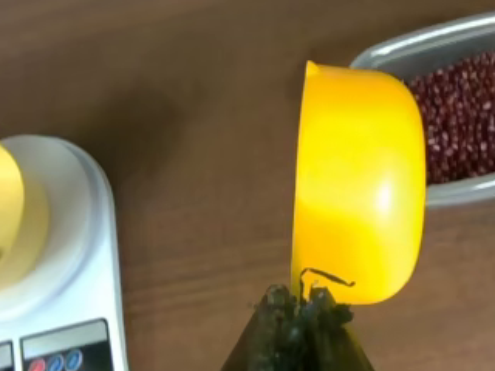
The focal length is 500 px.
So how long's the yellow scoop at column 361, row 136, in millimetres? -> 51 mm.
